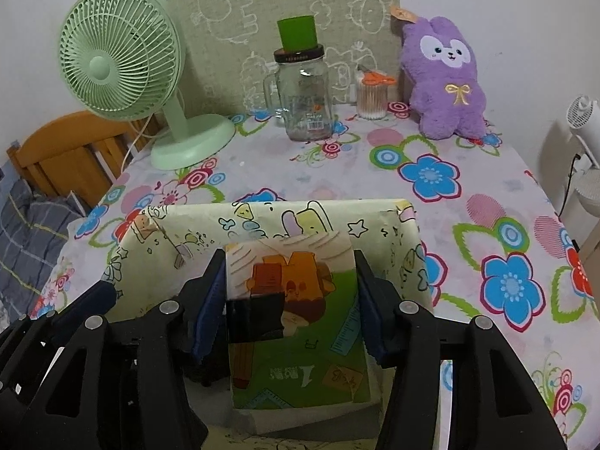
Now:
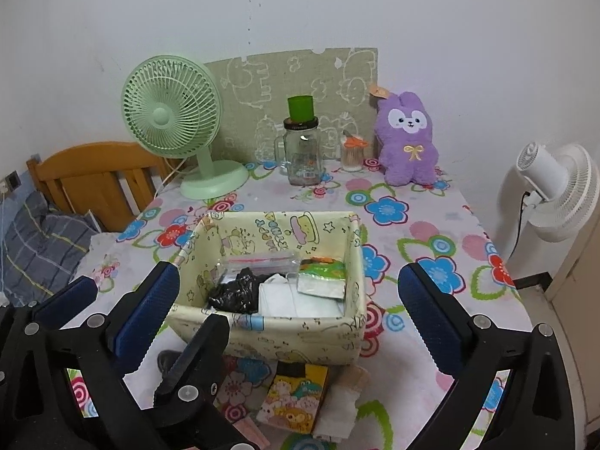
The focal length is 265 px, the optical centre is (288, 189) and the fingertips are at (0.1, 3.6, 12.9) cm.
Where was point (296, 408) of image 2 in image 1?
out of view
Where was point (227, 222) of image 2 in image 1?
[174, 223]
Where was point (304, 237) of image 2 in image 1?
[312, 243]
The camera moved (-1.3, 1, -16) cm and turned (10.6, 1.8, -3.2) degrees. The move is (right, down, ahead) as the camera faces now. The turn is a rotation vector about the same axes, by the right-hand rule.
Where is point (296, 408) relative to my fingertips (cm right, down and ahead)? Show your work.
Match in image 1: out of view, so can't triangulate
Estimated depth: about 17.6 cm
Right of the camera: about 0.8 cm
Down from the camera: about 19.5 cm
From the fingertips = (right, down, depth) - fingertips = (0.8, 19.5, 17.6) - (0.1, 3.6, 12.9) = (0.7, 15.9, 4.7) cm
If I closed now, would that point be between the fingertips? no
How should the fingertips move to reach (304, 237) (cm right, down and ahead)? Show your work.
Match in image 1: (312, 243)
Lens distortion: small
Without the rotation = (312, 243) rotated by (-10.6, -1.8, 3.2) degrees = (300, 298)
Parallax in y = 298 - 237 = 61 px
Pixels from centre = 298 - 189 = 109 px
Depth = (focal length * move down - pixels from centre * move ahead) / parallax = (265 * 1 - 109 * (-16)) / 61 = (265 - (-1744)) / 61 = 2009 / 61 = 32.9 cm
Right of the camera = (x - centre x) * depth / focal length = (304 - 288) * 32.9 / 265 = 2.0 cm
Down from the camera = (y - centre y) * depth / focal length = (237 - 189) * 32.9 / 265 = 6.0 cm
From the fingertips = (right, down, depth) - fingertips = (2.0, 6.0, 32.9) - (0.1, 3.6, 12.9) = (1.9, 2.4, 20.0) cm
If I closed now, would that point be between the fingertips? no
